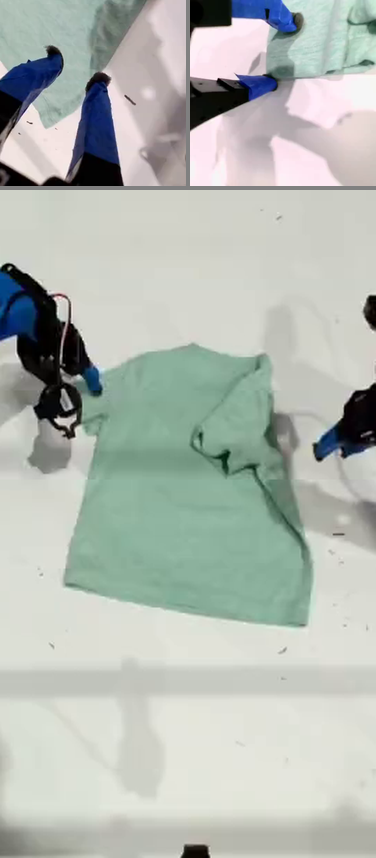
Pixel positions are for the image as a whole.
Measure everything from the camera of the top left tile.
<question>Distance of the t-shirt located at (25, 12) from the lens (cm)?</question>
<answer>Around 29.2 cm.</answer>
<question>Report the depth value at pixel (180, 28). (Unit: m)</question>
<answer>Around 0.225 m.</answer>
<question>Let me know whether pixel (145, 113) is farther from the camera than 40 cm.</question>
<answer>No.</answer>
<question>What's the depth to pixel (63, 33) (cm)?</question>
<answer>Around 27.8 cm.</answer>
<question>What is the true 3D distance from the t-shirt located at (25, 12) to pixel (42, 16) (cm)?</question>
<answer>Around 2.4 cm.</answer>
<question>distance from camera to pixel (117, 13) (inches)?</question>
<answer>Around 9.6 in.</answer>
